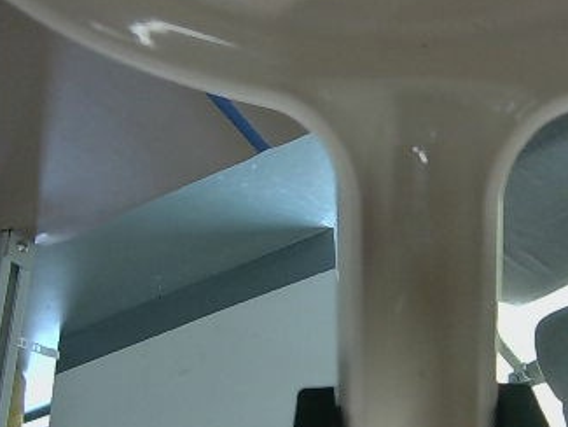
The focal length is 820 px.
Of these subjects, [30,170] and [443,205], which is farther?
[30,170]

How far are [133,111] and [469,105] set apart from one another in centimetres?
43.3

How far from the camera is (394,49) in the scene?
7.63 inches

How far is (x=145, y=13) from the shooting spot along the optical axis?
180 millimetres

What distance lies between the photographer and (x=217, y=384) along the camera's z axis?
2.03 m

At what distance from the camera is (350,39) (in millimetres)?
198

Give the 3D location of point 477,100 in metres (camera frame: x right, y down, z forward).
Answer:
(0.038, -0.022, 0.157)

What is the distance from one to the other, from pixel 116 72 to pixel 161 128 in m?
0.06

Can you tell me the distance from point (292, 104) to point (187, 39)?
3.6 cm

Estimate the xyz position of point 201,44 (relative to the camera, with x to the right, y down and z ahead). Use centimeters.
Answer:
(-1.7, -3.6, 17.5)

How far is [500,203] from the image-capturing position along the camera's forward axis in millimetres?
151

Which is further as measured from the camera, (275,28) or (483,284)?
(275,28)

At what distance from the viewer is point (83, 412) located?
7.042 feet

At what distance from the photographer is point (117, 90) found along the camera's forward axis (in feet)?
1.80

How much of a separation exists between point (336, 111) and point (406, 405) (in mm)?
56

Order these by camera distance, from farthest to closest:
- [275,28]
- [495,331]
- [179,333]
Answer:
[179,333] > [275,28] > [495,331]

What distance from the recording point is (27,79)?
0.54 meters

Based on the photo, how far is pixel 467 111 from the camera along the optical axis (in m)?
0.15

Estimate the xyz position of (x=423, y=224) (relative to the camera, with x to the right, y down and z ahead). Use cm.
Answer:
(2.6, 0.2, 15.1)

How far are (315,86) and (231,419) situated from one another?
1.87 metres

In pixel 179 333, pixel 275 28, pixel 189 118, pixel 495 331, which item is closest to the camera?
pixel 495 331

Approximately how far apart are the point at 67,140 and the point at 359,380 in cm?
47.2
